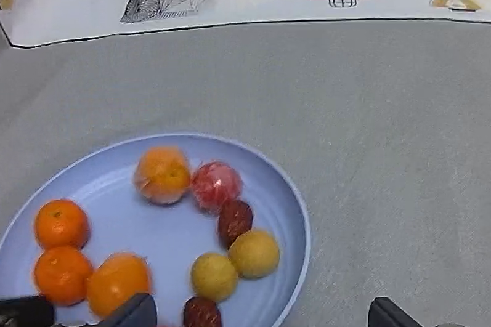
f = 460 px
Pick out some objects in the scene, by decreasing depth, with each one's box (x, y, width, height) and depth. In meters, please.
orange fruit: [134, 146, 57, 58]; 0.301 m
red round fruit: [191, 161, 52, 53]; 0.295 m
brown date: [217, 200, 36, 49]; 0.282 m
orange fruit: [34, 200, 55, 49]; 0.279 m
yellow-green round fruit: [229, 228, 51, 51]; 0.255 m
orange fruit: [33, 246, 60, 60]; 0.251 m
yellow-green round fruit: [190, 252, 48, 50]; 0.247 m
orange fruit: [87, 252, 65, 66]; 0.242 m

